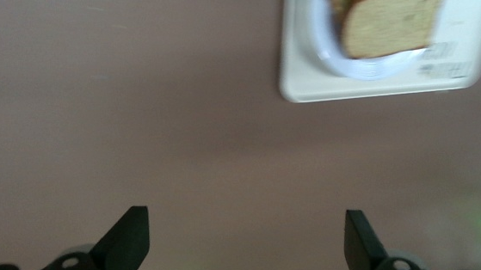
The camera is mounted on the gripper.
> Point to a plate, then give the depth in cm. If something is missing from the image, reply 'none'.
(328, 54), 48.4 centimeters
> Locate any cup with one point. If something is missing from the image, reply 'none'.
none
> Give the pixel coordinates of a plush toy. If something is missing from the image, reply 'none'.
none
